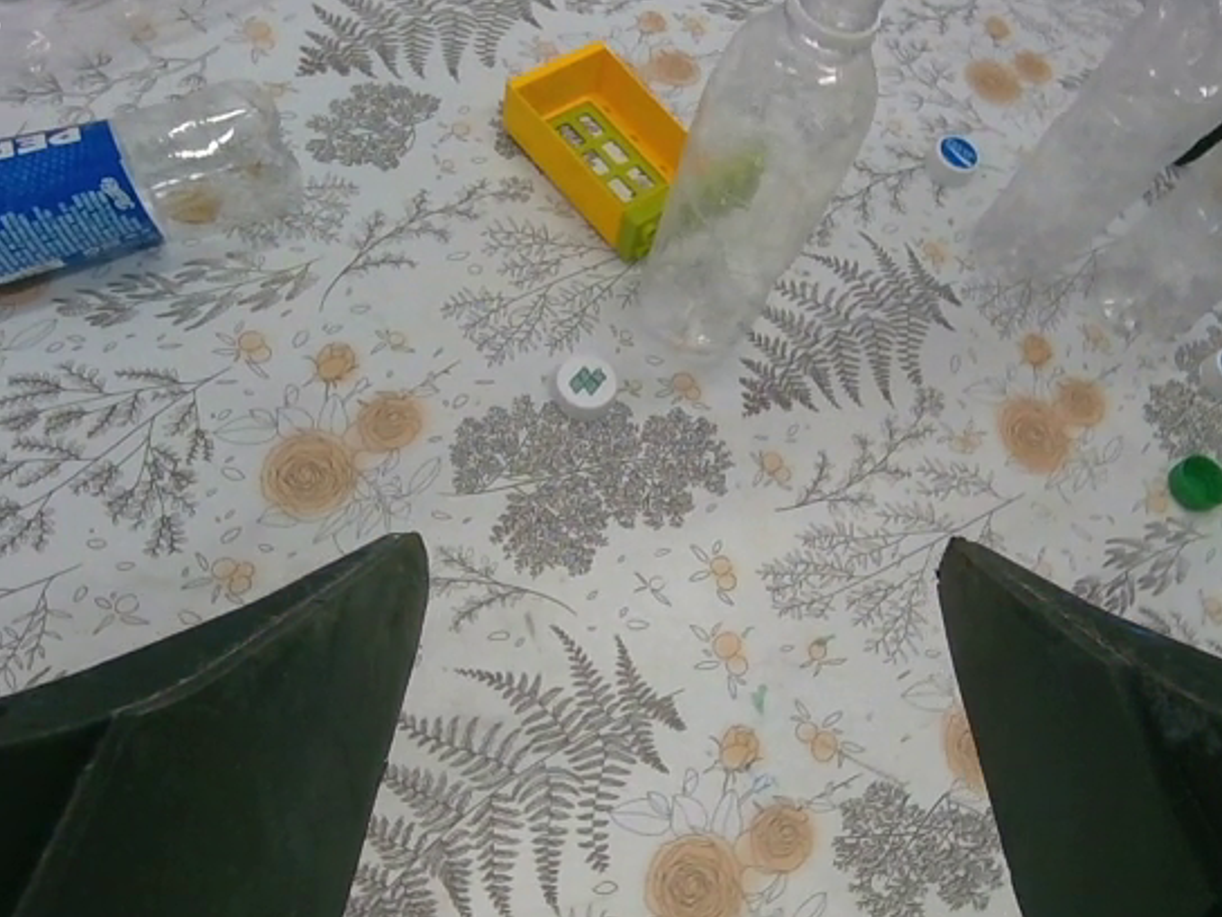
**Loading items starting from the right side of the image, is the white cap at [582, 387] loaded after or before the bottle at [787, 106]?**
after

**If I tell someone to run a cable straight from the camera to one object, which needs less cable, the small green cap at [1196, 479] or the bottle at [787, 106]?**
the bottle

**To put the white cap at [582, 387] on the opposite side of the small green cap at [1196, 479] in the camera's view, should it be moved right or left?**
right

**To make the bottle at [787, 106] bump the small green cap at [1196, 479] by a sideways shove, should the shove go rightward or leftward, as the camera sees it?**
rightward

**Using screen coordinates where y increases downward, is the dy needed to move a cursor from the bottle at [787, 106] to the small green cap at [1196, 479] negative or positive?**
positive

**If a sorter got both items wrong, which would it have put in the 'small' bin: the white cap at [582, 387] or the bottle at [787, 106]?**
the bottle

